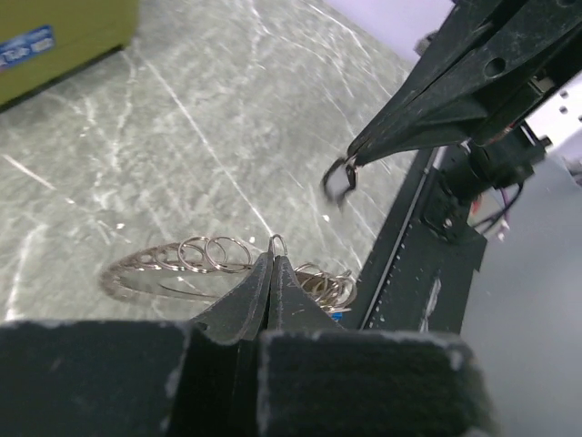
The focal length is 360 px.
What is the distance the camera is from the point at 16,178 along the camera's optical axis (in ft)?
1.178

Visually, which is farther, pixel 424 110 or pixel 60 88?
pixel 60 88

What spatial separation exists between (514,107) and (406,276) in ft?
1.026

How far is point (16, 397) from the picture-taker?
0.100 ft

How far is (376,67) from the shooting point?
25.66 inches

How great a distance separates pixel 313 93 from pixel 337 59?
11.2cm

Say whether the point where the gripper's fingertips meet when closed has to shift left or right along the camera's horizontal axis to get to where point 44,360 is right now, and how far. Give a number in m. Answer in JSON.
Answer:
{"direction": "left", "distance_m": 0.017}

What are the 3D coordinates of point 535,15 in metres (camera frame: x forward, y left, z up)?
(0.145, -0.101, 0.084)

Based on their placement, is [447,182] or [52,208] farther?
[447,182]

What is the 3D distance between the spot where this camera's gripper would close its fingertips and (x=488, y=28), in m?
0.144

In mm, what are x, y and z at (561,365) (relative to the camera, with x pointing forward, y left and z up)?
(490, -378, -201)

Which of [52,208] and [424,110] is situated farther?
[52,208]

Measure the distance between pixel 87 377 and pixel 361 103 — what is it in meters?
0.615

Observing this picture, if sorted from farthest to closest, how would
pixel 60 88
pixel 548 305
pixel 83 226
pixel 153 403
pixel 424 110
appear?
pixel 548 305 → pixel 60 88 → pixel 83 226 → pixel 424 110 → pixel 153 403

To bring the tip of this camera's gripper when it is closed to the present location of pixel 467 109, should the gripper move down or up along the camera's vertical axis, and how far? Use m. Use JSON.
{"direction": "up", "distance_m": 0.078}

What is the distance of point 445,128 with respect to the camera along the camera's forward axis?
0.683 feet

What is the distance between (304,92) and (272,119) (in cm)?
8.7

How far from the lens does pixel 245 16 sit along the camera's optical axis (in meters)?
0.590

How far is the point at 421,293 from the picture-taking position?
46.2cm

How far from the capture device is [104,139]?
409 mm

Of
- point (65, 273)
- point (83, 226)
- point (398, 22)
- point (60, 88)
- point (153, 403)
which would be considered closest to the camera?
point (153, 403)

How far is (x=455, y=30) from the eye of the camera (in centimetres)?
16.6

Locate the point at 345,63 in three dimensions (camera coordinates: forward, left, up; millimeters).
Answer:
(625, -98, 278)

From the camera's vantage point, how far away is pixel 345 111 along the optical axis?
1.870 ft

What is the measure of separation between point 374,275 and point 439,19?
52.1 centimetres

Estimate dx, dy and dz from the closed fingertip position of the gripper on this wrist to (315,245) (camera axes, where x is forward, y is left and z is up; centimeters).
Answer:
(29.4, -3.7, -1.3)
